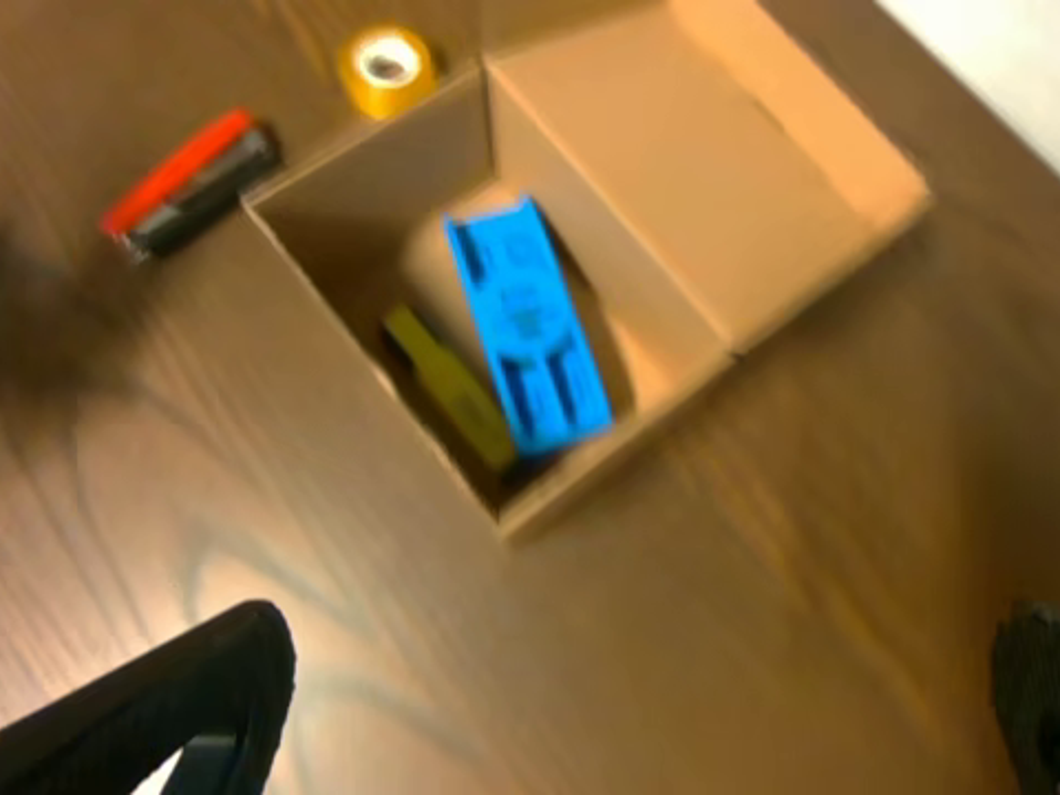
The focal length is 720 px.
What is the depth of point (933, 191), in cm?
48.7
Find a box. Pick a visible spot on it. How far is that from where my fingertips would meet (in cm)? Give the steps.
Where the fingertips would meet: at (634, 657), depth ~ 9.5 cm
Box: at (723, 188), depth ~ 36.9 cm
Forward = object depth - fingertip depth = 36.9 - 9.5 = 27.4 cm
Right of the fingertips ~ 4.5 cm
Down from the fingertips ~ -14.1 cm
Total distance = sqrt(forward**2 + right**2 + down**2) = sqrt(27.4**2 + 4.5**2 + (-14.1)**2) = 31.1 cm
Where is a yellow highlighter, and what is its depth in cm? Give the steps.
Pixel: (449, 383)
Opposite edges: (394, 313), (512, 461)
Size in the image = sqrt((512 - 394)**2 + (461 - 313)**2) = 189 px
True size ~ 10.8 cm
Depth = focal length * true size / size in the image = 720 * 10.8 / 189 = 41.1 cm
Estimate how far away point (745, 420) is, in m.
0.427
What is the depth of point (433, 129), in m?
0.368
